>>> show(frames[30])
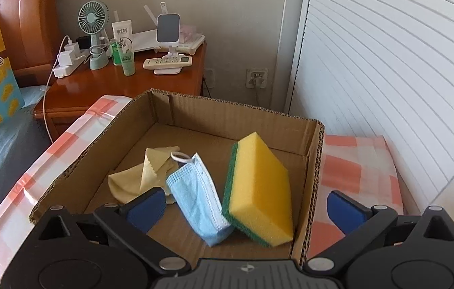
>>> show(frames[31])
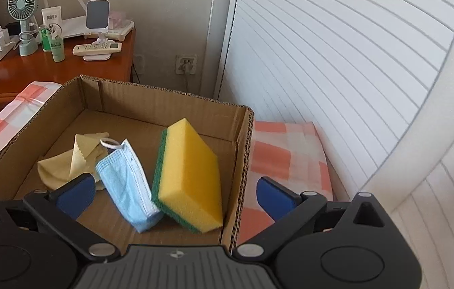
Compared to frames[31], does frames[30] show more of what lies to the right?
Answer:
no
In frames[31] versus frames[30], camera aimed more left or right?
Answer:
right
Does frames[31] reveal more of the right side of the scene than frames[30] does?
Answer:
yes
